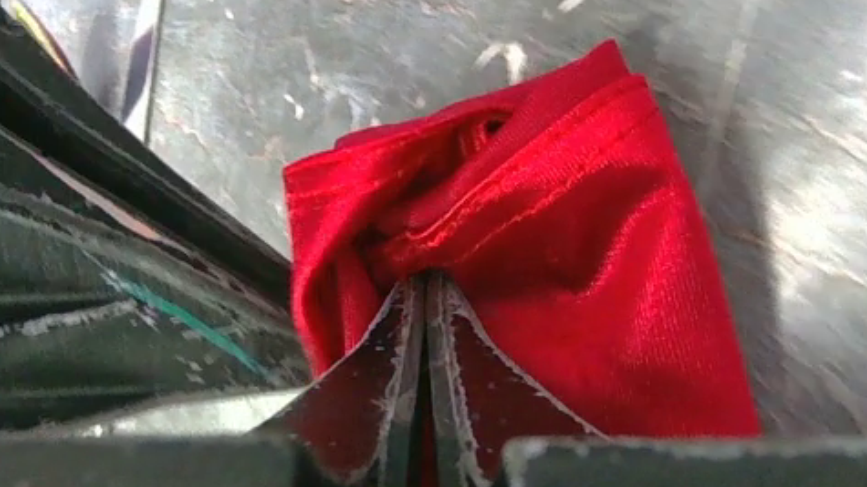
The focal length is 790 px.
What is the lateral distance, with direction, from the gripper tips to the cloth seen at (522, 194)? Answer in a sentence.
Seen from the wrist camera, the cloth seen at (522, 194) is offset from the fingertips by 15 mm right.
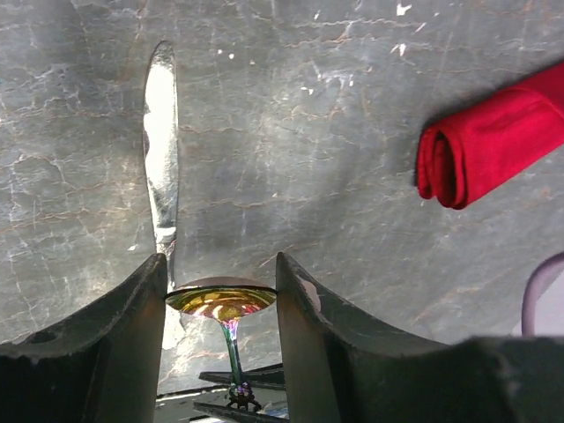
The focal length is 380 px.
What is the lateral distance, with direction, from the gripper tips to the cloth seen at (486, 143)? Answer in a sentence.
Seen from the wrist camera, the cloth seen at (486, 143) is offset from the fingertips by 206 mm right.
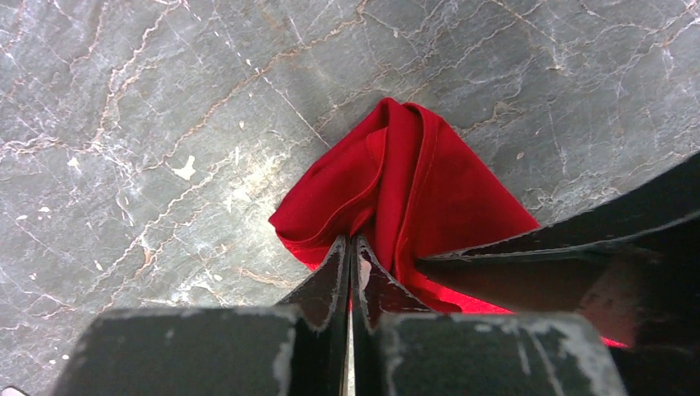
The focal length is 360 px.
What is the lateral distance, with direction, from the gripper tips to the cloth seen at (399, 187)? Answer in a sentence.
Seen from the wrist camera, the cloth seen at (399, 187) is offset from the fingertips by 19 mm right.
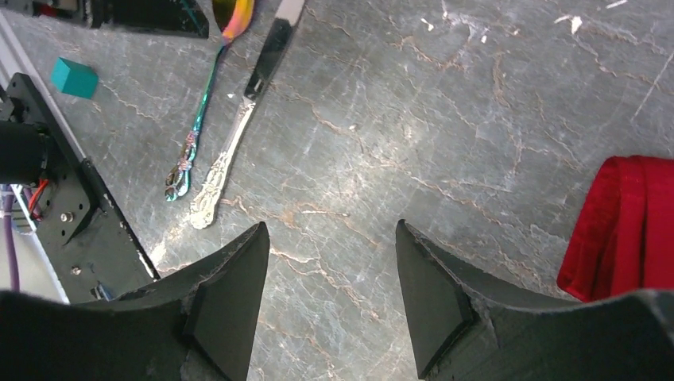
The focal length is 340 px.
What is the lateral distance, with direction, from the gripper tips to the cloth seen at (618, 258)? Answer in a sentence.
Seen from the wrist camera, the cloth seen at (618, 258) is offset from the fingertips by 116 mm right.
